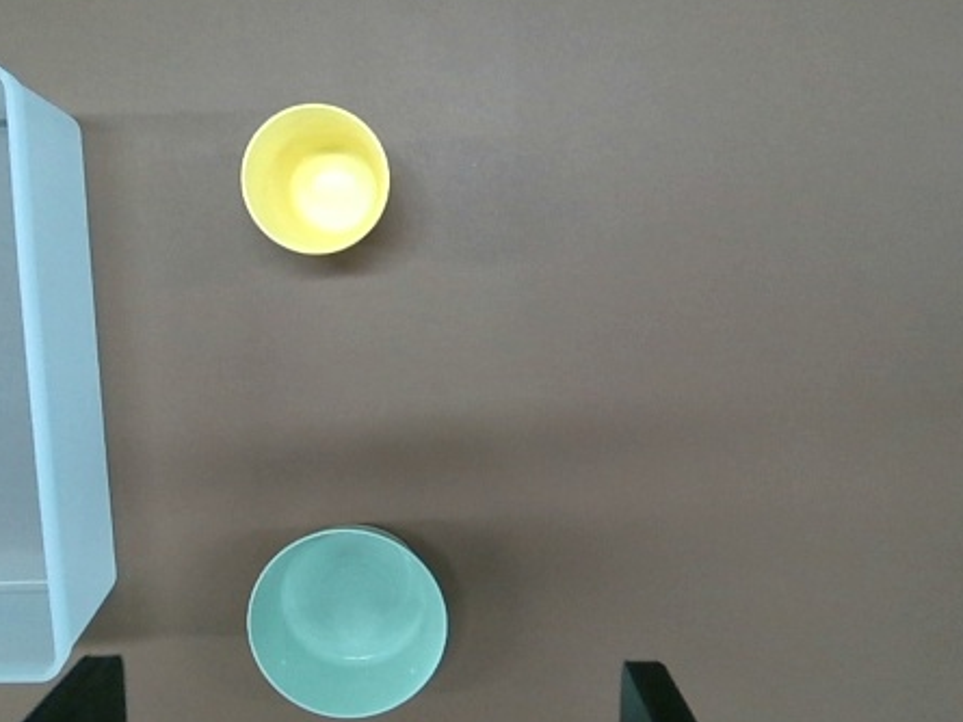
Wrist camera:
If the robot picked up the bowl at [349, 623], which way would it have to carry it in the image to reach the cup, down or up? up
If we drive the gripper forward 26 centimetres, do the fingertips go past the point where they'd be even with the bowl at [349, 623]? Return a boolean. False
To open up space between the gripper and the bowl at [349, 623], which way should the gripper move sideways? right
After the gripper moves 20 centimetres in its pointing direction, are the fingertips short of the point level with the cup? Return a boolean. True
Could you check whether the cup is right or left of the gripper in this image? left
